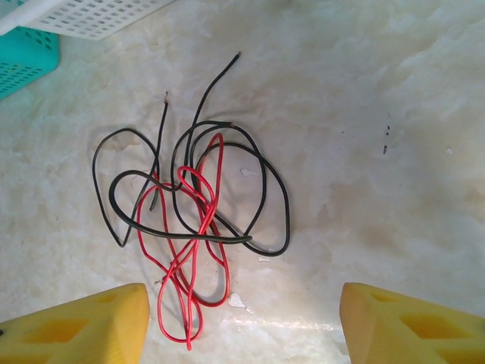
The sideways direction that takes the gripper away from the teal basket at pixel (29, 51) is right.
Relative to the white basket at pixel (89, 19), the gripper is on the right.
